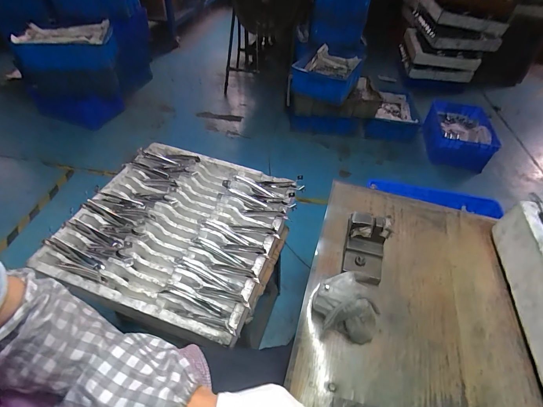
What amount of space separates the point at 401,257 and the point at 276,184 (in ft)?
1.77

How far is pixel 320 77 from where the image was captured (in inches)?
74.32

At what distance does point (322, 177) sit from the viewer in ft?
6.84

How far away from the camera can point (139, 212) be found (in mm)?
884

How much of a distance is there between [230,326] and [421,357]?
0.39 m

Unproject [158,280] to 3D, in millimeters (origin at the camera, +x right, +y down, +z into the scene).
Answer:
(-288, 196, 764)

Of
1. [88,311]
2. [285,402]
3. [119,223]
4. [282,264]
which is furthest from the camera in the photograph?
[282,264]

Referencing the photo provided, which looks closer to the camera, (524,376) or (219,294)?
(524,376)

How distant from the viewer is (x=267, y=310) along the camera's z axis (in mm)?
1337

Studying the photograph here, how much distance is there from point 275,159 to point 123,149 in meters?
1.03

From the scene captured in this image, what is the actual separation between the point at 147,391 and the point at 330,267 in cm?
32.1

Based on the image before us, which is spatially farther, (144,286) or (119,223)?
(119,223)

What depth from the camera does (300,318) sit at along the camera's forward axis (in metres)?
0.46

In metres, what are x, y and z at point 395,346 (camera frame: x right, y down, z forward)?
(0.180, 0.207, 0.435)

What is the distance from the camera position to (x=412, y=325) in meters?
0.46

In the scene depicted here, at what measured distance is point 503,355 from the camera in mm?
440

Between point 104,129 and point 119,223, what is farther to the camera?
point 104,129

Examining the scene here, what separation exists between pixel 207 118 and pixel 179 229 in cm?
168.4

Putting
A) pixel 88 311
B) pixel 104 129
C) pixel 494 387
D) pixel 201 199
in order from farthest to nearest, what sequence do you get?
pixel 104 129, pixel 201 199, pixel 494 387, pixel 88 311

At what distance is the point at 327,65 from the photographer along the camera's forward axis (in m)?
2.23

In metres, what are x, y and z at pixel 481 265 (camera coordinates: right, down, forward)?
(0.382, 0.113, 0.546)

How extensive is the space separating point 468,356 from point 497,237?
9.46 inches

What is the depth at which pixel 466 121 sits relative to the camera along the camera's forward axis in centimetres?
245.2
